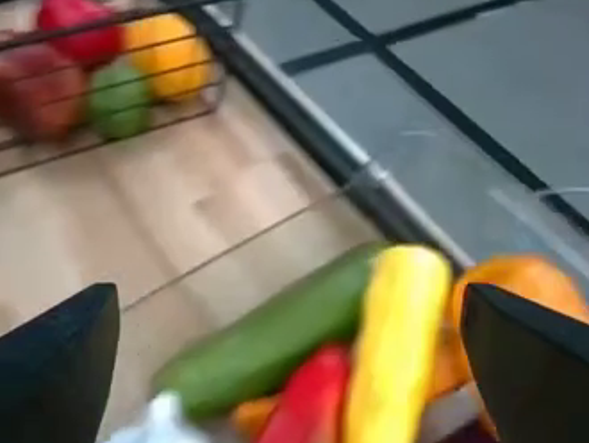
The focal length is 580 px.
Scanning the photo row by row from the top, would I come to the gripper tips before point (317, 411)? Yes.
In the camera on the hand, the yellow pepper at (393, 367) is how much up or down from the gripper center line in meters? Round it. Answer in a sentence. Nudge it 0.10 metres down.
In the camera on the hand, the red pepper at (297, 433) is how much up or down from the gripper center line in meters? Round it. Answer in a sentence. Nudge it 0.13 metres down.
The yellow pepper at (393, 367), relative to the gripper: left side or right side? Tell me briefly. Looks like right.
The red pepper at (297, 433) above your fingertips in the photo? No.
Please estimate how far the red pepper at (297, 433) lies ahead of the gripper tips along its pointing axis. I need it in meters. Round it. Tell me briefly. 0.11 metres more.
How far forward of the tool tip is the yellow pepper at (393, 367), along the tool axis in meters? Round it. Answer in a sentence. I'd say 0.13 metres.
